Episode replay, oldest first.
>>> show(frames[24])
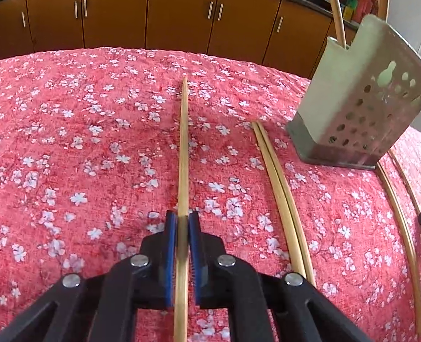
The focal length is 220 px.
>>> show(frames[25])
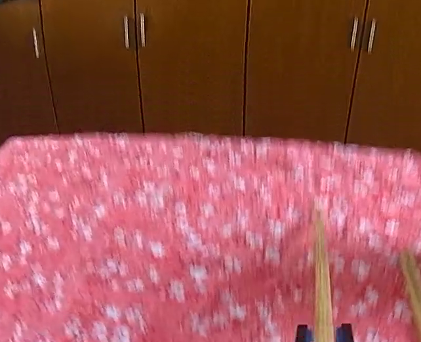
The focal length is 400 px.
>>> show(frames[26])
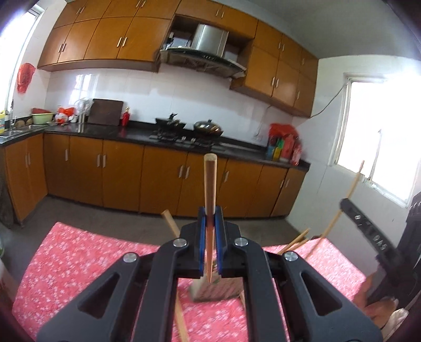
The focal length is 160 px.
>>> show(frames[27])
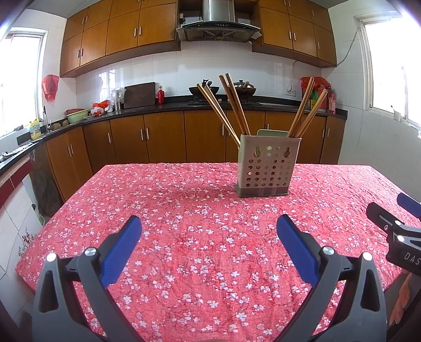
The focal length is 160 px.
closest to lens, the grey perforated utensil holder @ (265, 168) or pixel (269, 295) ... Pixel (269, 295)
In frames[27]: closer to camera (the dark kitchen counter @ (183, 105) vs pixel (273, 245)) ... Pixel (273, 245)
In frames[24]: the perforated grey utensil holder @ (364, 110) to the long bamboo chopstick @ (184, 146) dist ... 15.8 centimeters
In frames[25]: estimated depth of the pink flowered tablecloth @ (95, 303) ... 24.6 centimeters
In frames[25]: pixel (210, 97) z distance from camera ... 144.9 centimeters
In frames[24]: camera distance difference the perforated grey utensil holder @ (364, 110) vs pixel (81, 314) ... 9.8 centimeters
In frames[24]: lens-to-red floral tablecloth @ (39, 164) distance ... 12.7 centimeters
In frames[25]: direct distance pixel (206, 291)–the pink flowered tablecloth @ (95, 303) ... 7.4 centimeters
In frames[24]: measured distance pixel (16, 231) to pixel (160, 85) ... 19.3 centimeters
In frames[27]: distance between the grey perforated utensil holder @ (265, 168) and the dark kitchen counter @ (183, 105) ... 131.2 centimeters
